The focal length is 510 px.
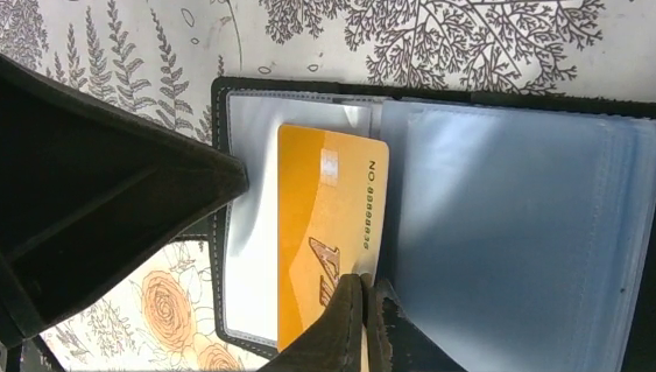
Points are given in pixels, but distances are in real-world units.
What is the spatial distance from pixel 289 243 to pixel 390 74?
0.064 m

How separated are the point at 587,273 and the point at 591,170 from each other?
0.078ft

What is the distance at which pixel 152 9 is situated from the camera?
0.210 m

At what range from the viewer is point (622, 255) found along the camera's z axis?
4.17 inches

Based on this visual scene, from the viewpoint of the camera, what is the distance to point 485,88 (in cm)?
13.1

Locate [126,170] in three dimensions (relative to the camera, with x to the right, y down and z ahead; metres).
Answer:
(-0.057, -0.004, 0.149)

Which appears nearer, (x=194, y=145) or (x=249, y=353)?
(x=194, y=145)

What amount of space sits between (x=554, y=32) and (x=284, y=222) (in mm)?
99

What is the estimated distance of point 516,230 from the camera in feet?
0.395

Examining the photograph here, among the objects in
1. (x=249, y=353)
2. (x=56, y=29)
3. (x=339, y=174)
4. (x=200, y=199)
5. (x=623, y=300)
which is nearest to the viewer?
(x=623, y=300)

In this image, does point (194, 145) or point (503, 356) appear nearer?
point (503, 356)

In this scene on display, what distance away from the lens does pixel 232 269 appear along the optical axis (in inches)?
7.58

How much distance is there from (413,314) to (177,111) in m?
0.126

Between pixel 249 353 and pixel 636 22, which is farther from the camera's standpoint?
pixel 249 353

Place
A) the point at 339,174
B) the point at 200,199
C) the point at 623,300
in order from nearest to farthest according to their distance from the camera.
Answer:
the point at 623,300 < the point at 339,174 < the point at 200,199

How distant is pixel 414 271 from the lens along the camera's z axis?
0.460 feet

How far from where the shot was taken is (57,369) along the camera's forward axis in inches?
12.55

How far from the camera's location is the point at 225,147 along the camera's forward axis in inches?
7.55

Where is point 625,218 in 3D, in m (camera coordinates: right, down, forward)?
(0.065, 0.007, 0.105)

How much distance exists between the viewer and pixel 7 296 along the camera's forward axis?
0.400 ft

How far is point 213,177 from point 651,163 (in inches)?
5.02

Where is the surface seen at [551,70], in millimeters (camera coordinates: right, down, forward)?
(54, -28, 120)

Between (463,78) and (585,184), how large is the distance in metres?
0.043
